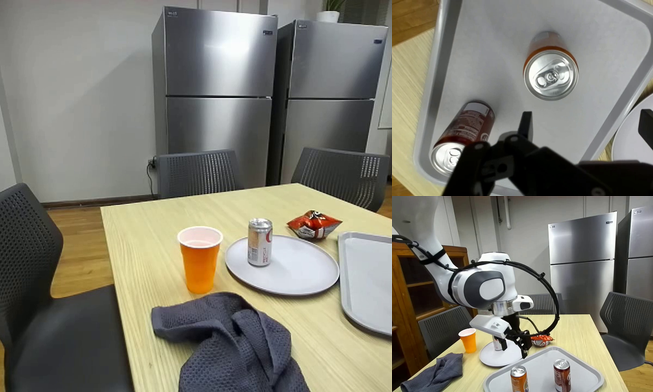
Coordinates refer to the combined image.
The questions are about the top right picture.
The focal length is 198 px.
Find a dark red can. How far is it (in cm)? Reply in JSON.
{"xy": [468, 122], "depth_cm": 26.0}
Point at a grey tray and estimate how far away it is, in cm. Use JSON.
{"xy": [598, 68], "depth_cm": 30.3}
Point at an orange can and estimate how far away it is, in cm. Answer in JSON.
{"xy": [551, 76], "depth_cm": 19.7}
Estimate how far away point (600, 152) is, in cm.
35.4
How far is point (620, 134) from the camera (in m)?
0.347
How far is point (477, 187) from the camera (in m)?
0.082
